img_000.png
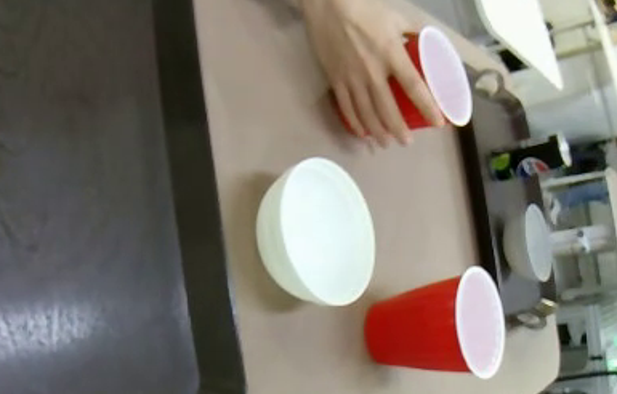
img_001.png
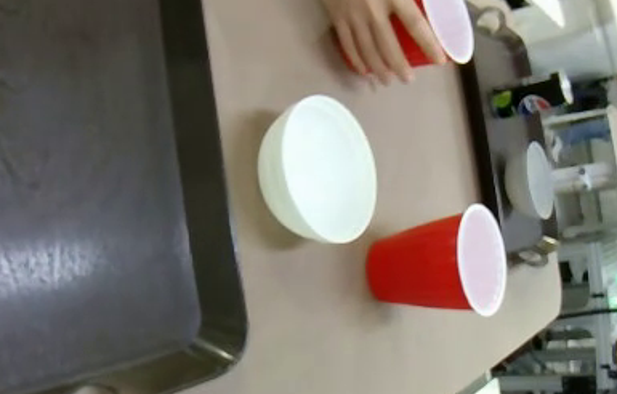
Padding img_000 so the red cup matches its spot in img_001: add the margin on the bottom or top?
bottom

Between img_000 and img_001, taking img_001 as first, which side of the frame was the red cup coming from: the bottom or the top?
the top

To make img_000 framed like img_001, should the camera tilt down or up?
down

